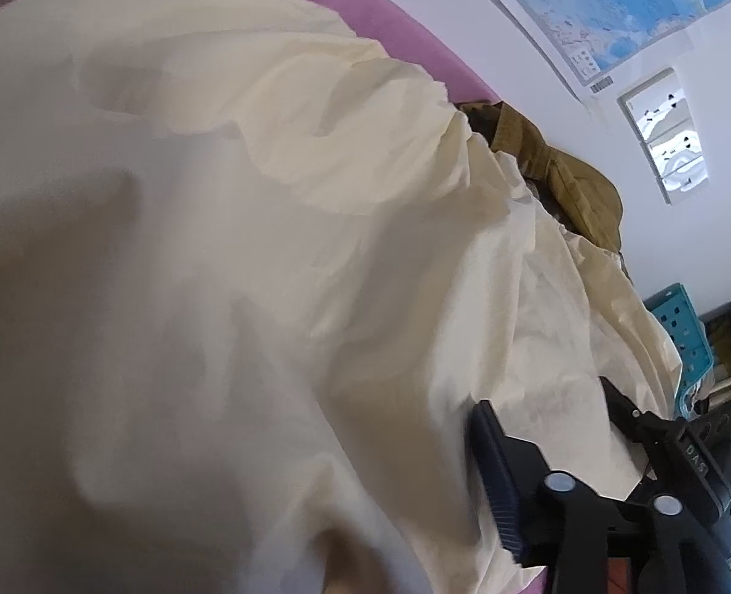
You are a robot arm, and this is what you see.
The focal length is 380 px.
- Using depth, how far is the olive-brown garment seen at (557, 171) from the blue crate seen at (681, 338), in centimeters? Digits only.
= 65.9
- Say which is more distant from the camera: the blue crate seen at (681, 338) or the olive-brown garment seen at (557, 171).
= blue crate
- Tell me how far into the scene the spot at pixel (535, 26) sits, measured from the camera. Report lengths in centimeters. Digits only.
= 26.8
- Is it more than 83 centimetres from the camera to the spot at pixel (680, 181)? Answer yes or no.
= No.
